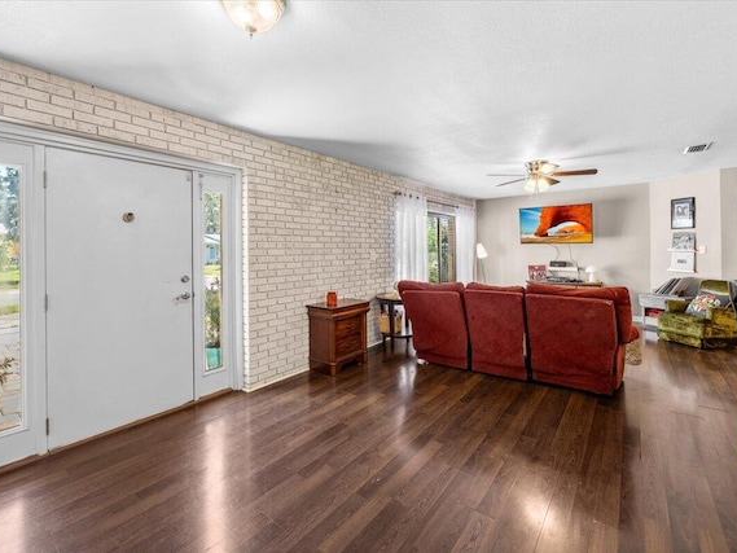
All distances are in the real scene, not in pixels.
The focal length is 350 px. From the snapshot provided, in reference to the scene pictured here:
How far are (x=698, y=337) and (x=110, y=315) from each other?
6264 mm

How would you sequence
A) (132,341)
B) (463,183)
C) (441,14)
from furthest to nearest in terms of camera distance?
(463,183), (132,341), (441,14)

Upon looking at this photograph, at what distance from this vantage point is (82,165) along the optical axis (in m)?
2.51

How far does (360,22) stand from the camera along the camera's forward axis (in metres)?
1.76

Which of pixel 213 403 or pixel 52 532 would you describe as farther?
pixel 213 403

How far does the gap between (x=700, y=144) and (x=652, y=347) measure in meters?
2.45

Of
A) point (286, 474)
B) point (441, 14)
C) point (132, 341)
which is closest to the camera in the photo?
point (441, 14)

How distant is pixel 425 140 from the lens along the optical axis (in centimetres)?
357

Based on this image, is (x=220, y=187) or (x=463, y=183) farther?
(x=463, y=183)

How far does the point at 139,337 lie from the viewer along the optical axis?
2.81 meters

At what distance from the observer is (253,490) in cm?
197

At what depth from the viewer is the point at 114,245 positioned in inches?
104

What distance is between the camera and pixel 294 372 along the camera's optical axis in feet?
12.6

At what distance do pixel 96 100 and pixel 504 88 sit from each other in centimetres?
282

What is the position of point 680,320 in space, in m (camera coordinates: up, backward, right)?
(-0.57, -4.50, 4.05)

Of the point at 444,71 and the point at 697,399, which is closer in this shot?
the point at 444,71

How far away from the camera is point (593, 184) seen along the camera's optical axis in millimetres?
5835

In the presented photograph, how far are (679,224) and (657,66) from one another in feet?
14.5

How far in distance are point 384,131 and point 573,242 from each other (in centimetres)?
475

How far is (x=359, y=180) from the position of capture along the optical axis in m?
4.63

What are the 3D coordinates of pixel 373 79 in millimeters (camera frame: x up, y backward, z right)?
(1299, -2342, 36)

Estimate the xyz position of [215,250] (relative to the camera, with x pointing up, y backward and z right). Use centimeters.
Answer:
(24, -330, -140)

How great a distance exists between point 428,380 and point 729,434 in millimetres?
2229
